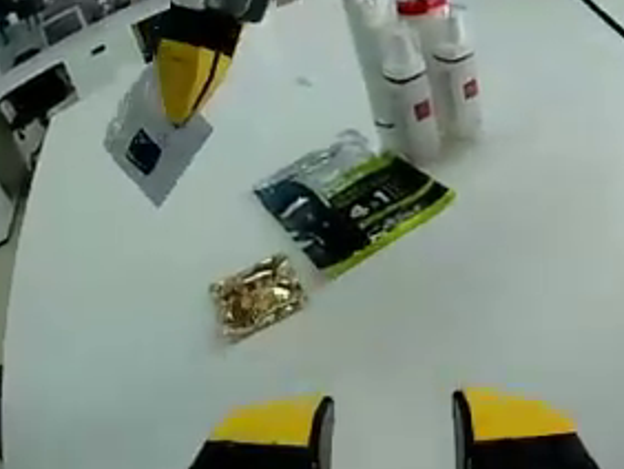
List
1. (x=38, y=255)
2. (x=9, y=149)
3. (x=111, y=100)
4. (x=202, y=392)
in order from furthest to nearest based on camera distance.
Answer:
(x=9, y=149), (x=111, y=100), (x=38, y=255), (x=202, y=392)

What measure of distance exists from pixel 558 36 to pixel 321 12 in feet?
1.812

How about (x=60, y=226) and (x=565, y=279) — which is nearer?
(x=565, y=279)

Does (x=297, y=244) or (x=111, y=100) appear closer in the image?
(x=297, y=244)

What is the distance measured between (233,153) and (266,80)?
207 mm

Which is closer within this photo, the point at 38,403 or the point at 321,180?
the point at 38,403

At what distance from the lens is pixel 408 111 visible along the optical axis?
354 mm

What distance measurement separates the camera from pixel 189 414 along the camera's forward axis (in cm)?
26.8

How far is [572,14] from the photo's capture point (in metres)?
0.577

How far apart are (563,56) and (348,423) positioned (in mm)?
486

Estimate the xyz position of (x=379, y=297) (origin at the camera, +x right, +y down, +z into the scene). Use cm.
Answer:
(4.2, 4.1, 29.5)

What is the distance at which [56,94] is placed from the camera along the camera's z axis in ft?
9.061

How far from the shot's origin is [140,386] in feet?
0.972

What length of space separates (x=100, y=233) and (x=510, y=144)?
41.8 cm

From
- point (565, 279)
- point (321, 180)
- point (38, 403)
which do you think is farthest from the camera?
point (321, 180)

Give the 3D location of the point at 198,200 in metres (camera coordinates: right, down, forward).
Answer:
(-0.114, -0.032, 0.458)

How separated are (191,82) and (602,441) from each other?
0.279 m

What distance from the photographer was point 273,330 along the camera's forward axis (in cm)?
30.1

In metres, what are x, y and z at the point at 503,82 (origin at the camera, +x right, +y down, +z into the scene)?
(0.207, -0.164, 0.460)

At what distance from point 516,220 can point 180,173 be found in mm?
226

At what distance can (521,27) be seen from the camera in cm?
57.4

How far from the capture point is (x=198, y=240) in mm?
404

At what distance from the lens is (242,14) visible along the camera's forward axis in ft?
0.772
